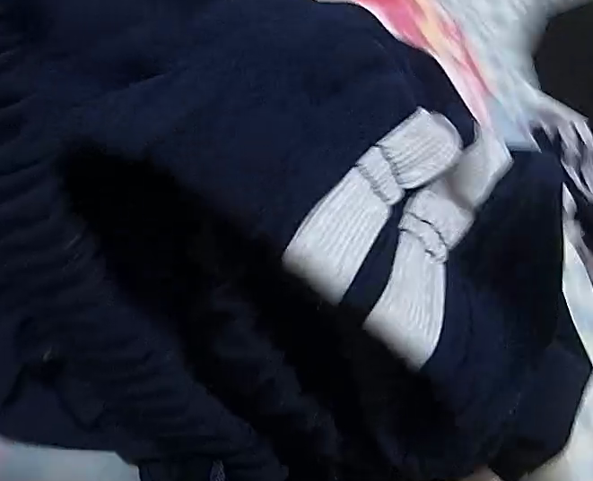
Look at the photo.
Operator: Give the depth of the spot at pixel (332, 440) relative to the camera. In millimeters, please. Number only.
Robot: 105
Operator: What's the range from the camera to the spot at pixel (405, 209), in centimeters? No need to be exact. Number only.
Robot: 9
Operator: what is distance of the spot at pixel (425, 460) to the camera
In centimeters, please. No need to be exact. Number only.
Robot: 11
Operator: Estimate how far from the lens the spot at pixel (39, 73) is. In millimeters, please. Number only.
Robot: 100
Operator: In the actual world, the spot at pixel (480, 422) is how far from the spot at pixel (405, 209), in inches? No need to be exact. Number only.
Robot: 2
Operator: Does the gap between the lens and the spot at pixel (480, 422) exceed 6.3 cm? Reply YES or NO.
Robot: YES.
